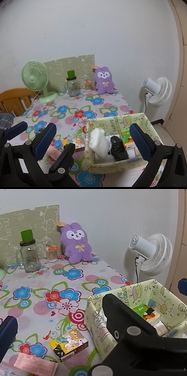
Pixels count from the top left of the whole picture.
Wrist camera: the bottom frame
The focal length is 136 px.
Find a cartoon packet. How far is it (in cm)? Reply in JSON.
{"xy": [69, 344], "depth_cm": 26.1}
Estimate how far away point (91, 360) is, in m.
0.244
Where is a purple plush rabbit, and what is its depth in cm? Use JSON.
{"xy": [76, 243], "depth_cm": 62.6}
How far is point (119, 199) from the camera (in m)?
0.699
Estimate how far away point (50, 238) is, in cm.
70.0
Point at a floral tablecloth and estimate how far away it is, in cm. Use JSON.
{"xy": [36, 301], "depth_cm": 42.6}
